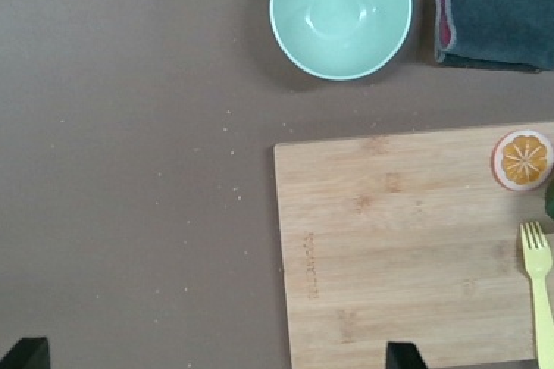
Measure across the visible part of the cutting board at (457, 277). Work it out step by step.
Real size ≈ 23.7 cm
Opposite edges: (446, 130), (465, 364)
Size in the image = √((465 − 446)² + (364 − 130)²) = 235 px
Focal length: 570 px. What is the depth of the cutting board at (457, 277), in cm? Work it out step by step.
Distance from the camera = focal length × real size ÷ size in the image = 570 × 23.7 ÷ 235 = 57.5 cm
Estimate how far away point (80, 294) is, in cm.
56.9
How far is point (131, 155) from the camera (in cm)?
54.8
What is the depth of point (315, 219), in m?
0.543
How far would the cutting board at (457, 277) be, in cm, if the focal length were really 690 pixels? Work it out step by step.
Distance from the camera = focal length × real size ÷ size in the image = 690 × 23.7 ÷ 235 = 69.6 cm
